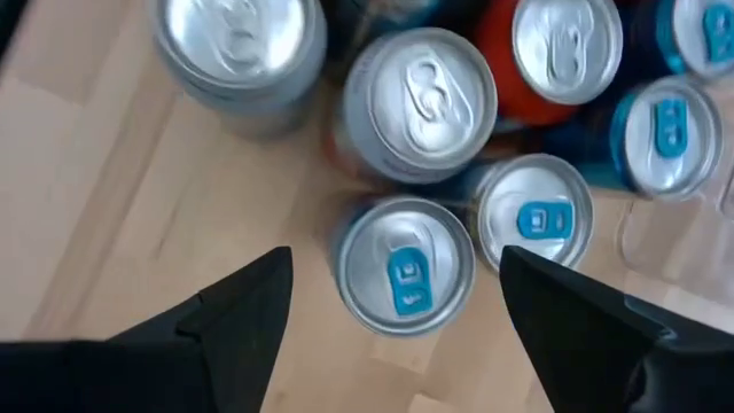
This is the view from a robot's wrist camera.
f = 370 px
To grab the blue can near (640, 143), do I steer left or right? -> The answer is right.
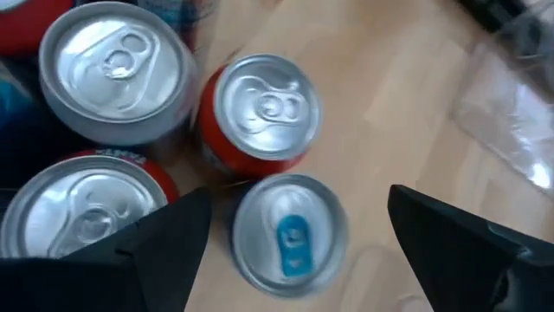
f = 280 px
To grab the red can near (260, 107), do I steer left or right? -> The answer is left.
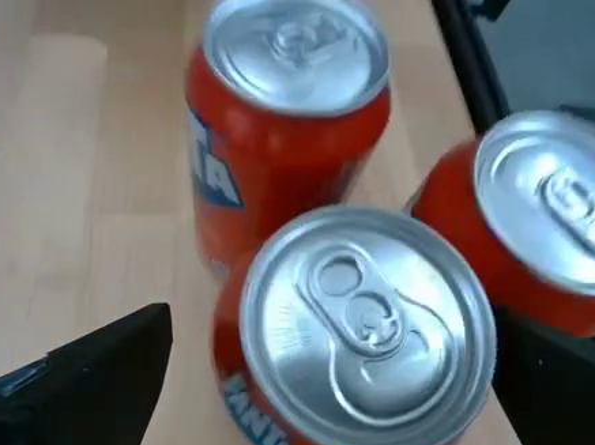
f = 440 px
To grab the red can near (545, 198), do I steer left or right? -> The answer is right.
